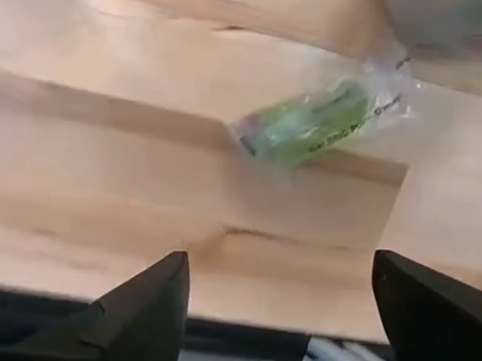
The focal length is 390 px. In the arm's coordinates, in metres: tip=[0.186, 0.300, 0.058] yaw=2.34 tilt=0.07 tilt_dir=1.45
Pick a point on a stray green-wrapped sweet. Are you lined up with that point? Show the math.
Stray green-wrapped sweet: pixel (288, 132)
Where the gripper would land: (267, 182)
Gap right in the image ≈ 0.008 m
Gap up in the image ≈ 0.021 m
Image right, in the arm's axes = (cos(yaw), sin(yaw)) = (cos(2.34), sin(2.34)) = (-0.696, 0.718)
Image up, in the arm's axes = (-sin(yaw), cos(yaw)) = (-0.718, -0.696)
Move = gap right × image right + gap up × image up = 0.008 × (-0.696, 0.718) + 0.021 × (-0.718, -0.696) = (-0.021, -0.009) m
Target = tip + move = (0.186, 0.300) + (-0.021, -0.009) = (0.165, 0.291) m
Distance to move = √((-0.021)² + (-0.009)²) = 0.023 m
Lined up (within 0.02 m)? 0.023 ≥ 0.02, so no
